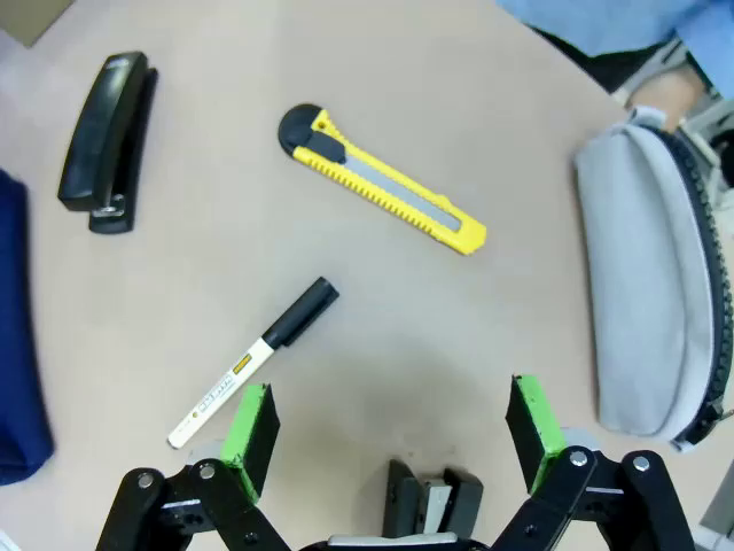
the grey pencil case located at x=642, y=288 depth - 216 millimeters
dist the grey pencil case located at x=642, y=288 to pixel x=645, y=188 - 60 millimeters
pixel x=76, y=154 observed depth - 187 millimeters
